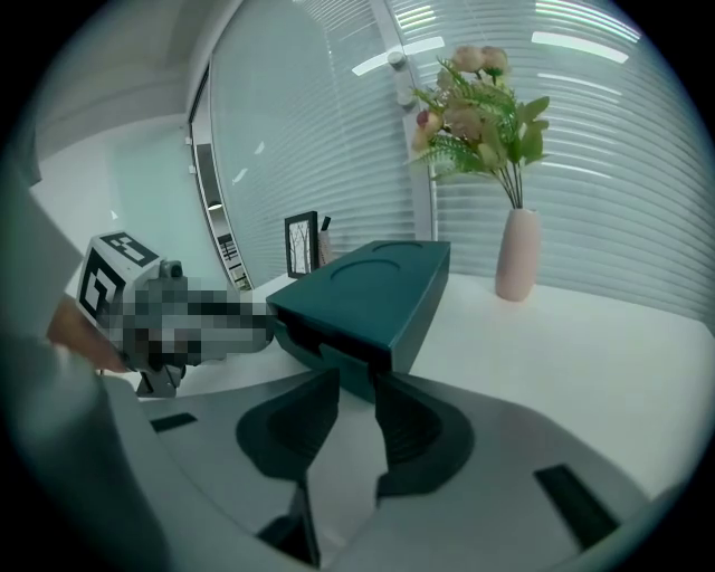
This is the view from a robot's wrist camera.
How far does the surface at (312, 237) lie from the point of view of this shot?
A: 14.0 inches B: 22.3 inches C: 8.7 inches
A: 14.0 inches
Does the gap between the lens and the surface at (456, 245) exceed 9 inches?
A: No B: Yes
B: Yes
Work out how far the surface at (282, 211) is from the surface at (312, 213).
A: 11.9 inches B: 26.2 inches
A: 11.9 inches
What's the depth to the surface at (342, 282)?
A: 15.3 inches B: 7.1 inches
B: 7.1 inches
The surface at (463, 377) — depth?
A: 18.6 inches B: 35.9 inches C: 9.6 inches D: 5.0 inches
D: 5.0 inches
Estimate the distance from the camera to the surface at (282, 211).
A: 12.5 inches B: 21.8 inches
B: 21.8 inches
